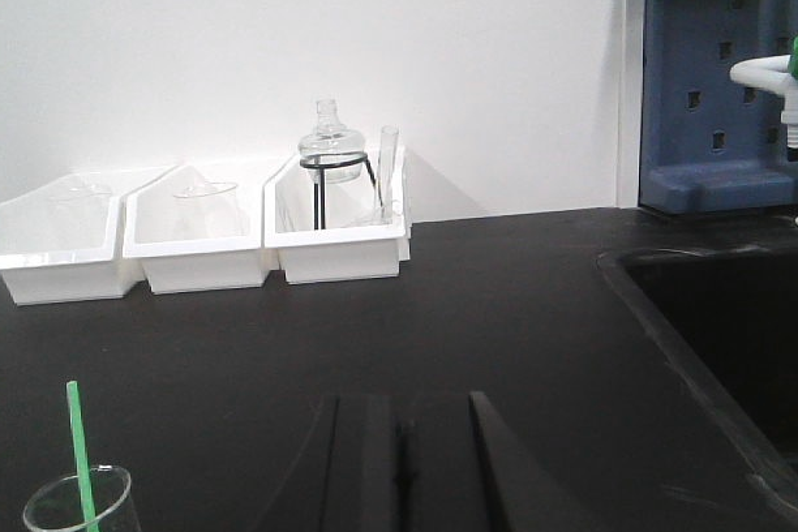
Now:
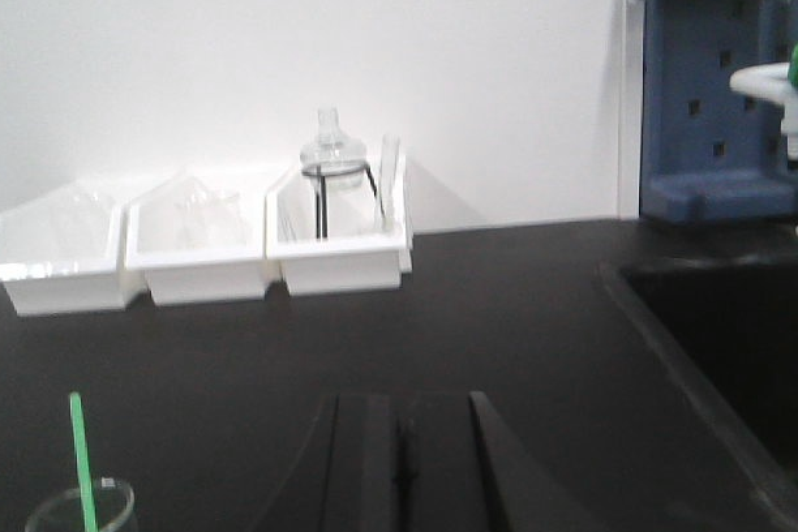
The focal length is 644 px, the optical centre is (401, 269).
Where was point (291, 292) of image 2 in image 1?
[289, 281]
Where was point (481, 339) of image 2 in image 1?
[480, 328]
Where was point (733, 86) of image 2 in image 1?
[733, 77]
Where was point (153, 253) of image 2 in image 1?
[150, 243]
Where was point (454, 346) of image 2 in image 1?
[453, 334]
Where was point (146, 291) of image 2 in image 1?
[144, 280]
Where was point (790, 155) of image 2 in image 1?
[790, 146]
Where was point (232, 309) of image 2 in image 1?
[231, 299]
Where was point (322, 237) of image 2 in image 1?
[320, 227]
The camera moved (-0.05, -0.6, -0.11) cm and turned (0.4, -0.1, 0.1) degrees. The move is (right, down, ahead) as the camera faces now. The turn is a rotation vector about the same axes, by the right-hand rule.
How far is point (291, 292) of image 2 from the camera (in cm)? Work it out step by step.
In image 1: (289, 281)
Lens distortion: small
Without the rotation = (289, 281) rotated by (-0.4, 0.1, -0.1) degrees = (290, 286)
Shift in y = 286 - 292 = -6 px, too small to triangulate
Depth by eye ≈ 73.8 cm
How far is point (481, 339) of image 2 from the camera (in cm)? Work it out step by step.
In image 1: (480, 328)
Lens distortion: small
Without the rotation = (480, 328) rotated by (-0.4, 0.1, -0.1) degrees = (481, 332)
Shift in y = 332 - 339 = -7 px, too small to triangulate
Depth by eye ≈ 59.0 cm
